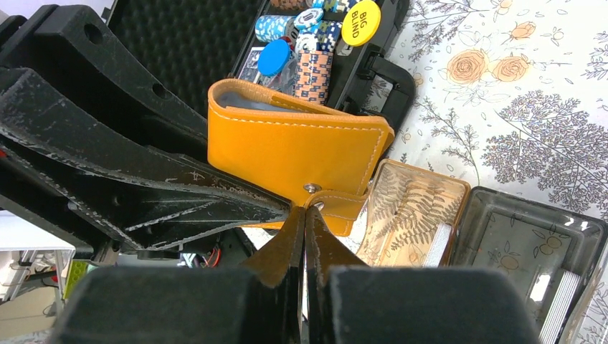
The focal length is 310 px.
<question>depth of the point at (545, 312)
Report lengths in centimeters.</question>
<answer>20.8</answer>
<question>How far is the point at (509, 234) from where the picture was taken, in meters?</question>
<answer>0.270</answer>
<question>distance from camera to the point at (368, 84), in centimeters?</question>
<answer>37.0</answer>
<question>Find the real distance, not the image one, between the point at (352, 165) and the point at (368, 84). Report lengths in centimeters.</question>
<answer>26.8</answer>
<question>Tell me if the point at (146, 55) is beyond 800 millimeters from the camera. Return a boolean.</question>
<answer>False</answer>
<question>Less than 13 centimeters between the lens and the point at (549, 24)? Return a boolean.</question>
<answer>False</answer>
